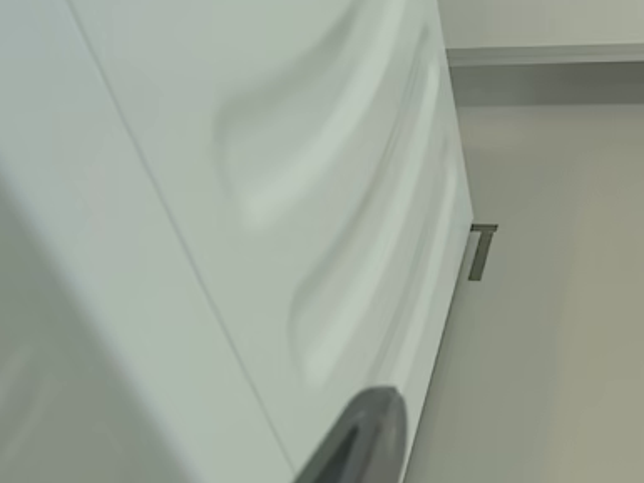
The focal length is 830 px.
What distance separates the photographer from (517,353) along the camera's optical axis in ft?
2.140

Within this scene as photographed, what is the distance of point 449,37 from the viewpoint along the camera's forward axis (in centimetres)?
96.9

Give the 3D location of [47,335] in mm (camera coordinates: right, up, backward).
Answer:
(-83, -31, -282)

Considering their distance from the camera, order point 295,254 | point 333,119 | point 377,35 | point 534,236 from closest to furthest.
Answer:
point 295,254
point 333,119
point 377,35
point 534,236

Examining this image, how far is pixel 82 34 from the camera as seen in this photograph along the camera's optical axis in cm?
27.6

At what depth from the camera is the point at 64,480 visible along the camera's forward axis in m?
0.335

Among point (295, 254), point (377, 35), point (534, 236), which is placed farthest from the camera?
point (534, 236)

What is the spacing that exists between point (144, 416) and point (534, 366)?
40.4cm

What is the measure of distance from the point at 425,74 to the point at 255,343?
35.1 cm

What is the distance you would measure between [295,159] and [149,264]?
13.2 centimetres

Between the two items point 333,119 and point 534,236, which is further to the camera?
point 534,236

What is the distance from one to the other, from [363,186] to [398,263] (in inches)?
2.96

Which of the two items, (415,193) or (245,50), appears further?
(415,193)

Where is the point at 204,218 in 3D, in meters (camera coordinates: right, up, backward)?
(-0.042, 0.007, -0.332)

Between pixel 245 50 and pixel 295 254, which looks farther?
pixel 295 254

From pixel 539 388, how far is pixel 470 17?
492mm

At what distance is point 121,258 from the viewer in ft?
0.935

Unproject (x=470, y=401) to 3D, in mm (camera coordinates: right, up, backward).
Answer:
(109, -120, -619)

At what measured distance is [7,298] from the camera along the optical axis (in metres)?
0.275

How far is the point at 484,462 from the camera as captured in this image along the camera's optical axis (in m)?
0.565

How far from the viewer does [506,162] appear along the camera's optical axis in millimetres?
909

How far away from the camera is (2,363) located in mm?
296

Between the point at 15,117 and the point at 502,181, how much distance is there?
684mm
